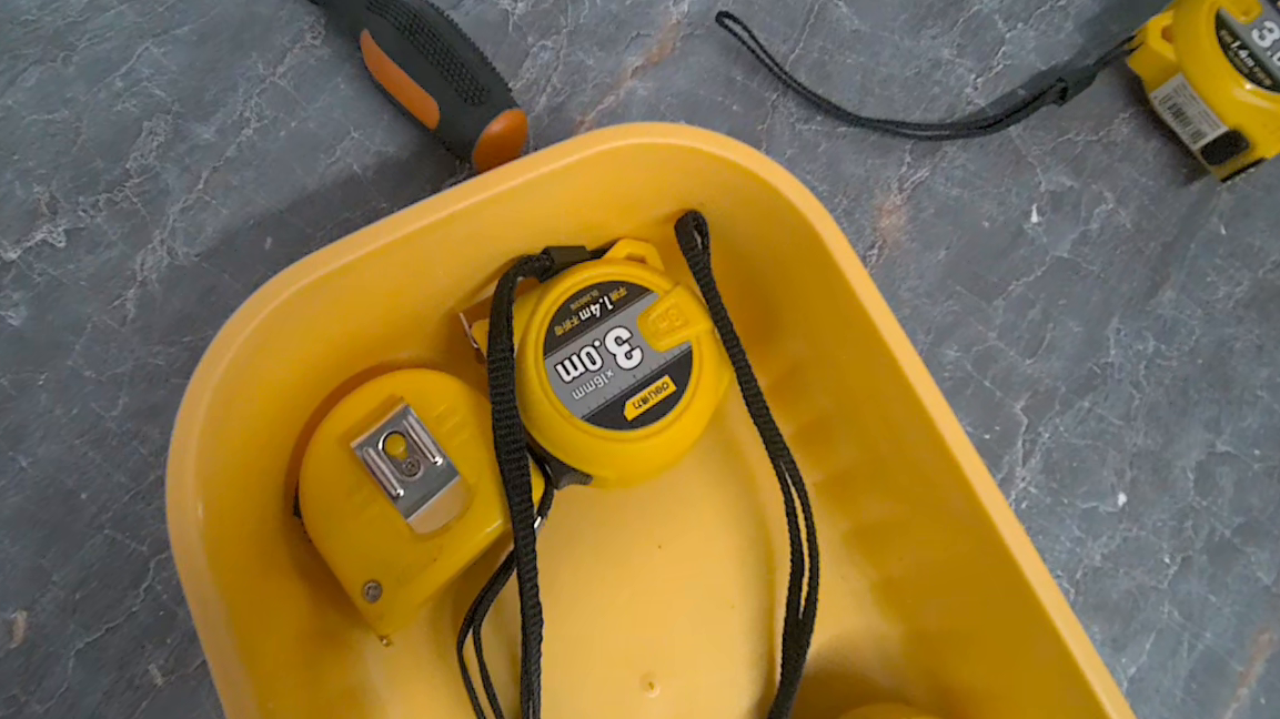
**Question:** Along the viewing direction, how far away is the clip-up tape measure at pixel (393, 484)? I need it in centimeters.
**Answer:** ~19.2 cm

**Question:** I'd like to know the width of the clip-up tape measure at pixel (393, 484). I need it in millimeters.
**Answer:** ~50 mm

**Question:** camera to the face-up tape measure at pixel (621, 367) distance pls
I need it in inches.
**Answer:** ~7.8 in

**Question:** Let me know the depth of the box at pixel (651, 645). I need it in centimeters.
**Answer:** ~21.1 cm

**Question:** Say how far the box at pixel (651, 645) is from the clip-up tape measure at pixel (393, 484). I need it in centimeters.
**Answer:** ~8.4 cm

